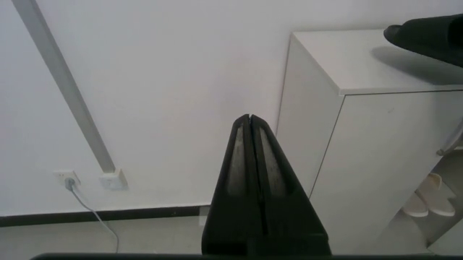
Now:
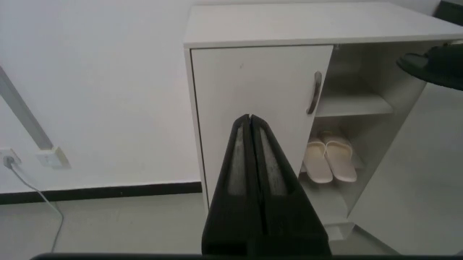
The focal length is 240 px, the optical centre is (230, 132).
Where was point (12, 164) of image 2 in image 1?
[73, 186]
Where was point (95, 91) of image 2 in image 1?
[169, 115]
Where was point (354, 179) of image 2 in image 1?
[453, 213]
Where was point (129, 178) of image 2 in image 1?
[186, 199]
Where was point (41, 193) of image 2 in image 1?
[96, 213]
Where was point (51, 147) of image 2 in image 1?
[113, 170]
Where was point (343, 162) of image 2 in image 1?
[432, 191]
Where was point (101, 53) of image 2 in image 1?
[183, 79]
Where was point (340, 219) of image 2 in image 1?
[418, 247]
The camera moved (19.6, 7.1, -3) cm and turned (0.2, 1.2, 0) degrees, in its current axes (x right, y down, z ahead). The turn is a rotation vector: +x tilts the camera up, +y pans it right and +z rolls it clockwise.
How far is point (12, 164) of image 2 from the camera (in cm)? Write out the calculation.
Match in image 1: (73, 186)
Lens distortion: small
Without the rotation = (73, 186) rotated by (-0.2, -1.2, 0) degrees = (66, 188)
Disparity in x = 66 - 12 = 54 px
Pixels from centre = 66 - 230 = -164 px
Depth = (focal length * move right - pixels from centre * move ahead) / disparity = (240 * 19.6 - (-164) * (-3)) / 54 = (4704 - 492) / 54 = 4212 / 54 = 78.0 cm
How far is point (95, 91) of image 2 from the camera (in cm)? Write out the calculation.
Match in image 1: (169, 115)
Lens distortion: small
Without the rotation = (169, 115) rotated by (-0.2, -1.2, 0) degrees = (164, 116)
Disparity in x = 164 - 95 = 69 px
Pixels from centre = 164 - 230 = -66 px
Depth = (focal length * move right - pixels from centre * move ahead) / disparity = (240 * 19.6 - (-66) * (-3)) / 69 = (4704 - 198) / 69 = 4506 / 69 = 65.3 cm
